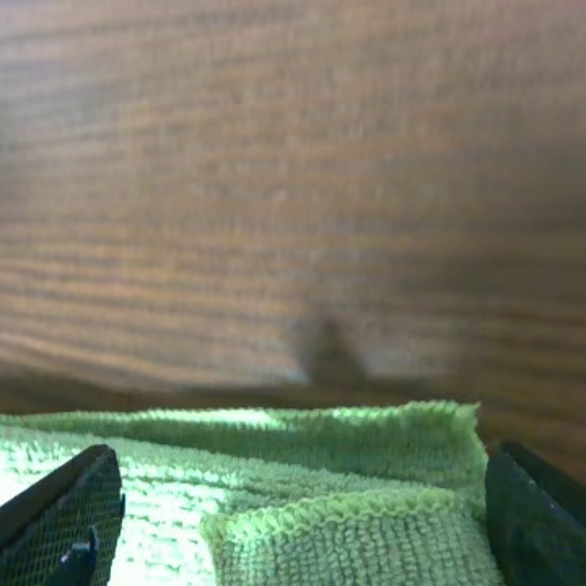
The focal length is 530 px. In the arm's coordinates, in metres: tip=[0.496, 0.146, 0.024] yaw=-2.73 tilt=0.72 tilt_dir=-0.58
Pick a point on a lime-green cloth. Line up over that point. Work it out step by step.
Lime-green cloth: pixel (271, 529)
Spot straight below the gripper: (351, 460)
Error right in the picture: about -0.008 m
Error up in the picture: about -0.010 m
Picture right, in the arm's axes = (cos(yaw), sin(yaw)) = (cos(-2.73), sin(-2.73)) = (-0.916, -0.400)
Picture up, in the arm's axes = (-sin(yaw), cos(yaw)) = (0.400, -0.916)
Move = error right * picture right + error up * picture up = -0.008 * (-0.916, -0.400) + (-0.010) * (0.400, -0.916) = (0.003, 0.012) m
New position = tip + move = (0.496, 0.146) + (0.003, 0.012) = (0.499, 0.158) m
Distance to move = sqrt(0.003^2 + 0.012^2) = 0.012 m
Already lined up (within 0.02 m)? 0.012 < 0.02, so yes
